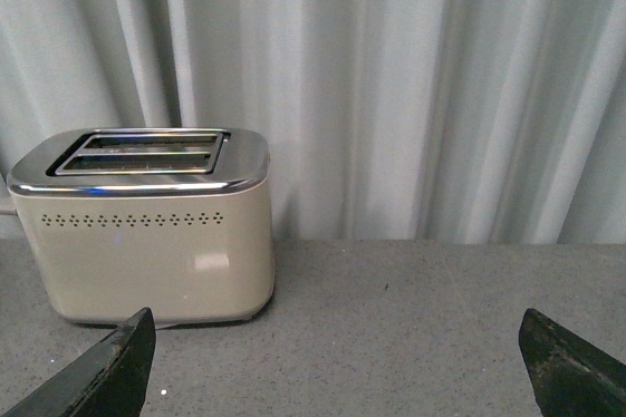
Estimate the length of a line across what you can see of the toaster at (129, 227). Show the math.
Physical span ≈ 23.5 cm
Opposite edges: (26, 233), (270, 221)
Apparent span = √((270 − 26)² + (233 − 221)²) = 244 px
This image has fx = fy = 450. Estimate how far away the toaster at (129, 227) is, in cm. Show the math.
Depth = focal length × physical span ÷ apparent span = 450 × 23.5 ÷ 244 = 43.3 cm
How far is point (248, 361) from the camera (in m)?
0.449
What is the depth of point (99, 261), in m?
0.432
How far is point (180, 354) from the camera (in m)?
0.459
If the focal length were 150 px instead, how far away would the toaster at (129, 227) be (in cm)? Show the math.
Depth = focal length × physical span ÷ apparent span = 150 × 23.5 ÷ 244 = 14.4 cm
